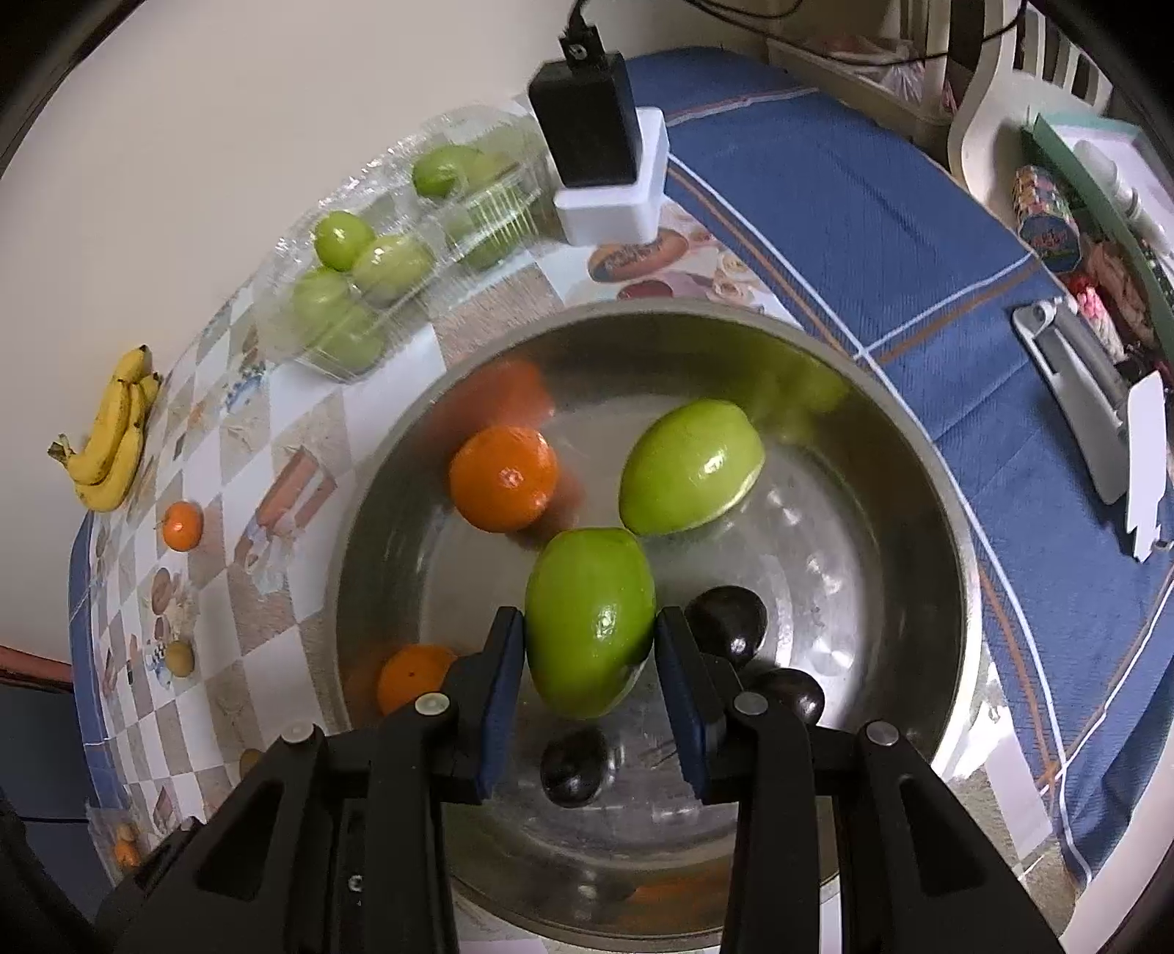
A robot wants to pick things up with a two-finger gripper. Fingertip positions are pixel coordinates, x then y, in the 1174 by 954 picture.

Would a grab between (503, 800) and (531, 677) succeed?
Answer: No

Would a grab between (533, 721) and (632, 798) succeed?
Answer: Yes

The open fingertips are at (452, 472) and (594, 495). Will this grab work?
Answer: Yes

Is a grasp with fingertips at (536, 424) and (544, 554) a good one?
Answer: Yes

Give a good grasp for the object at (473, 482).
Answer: [[471, 555], [564, 425]]

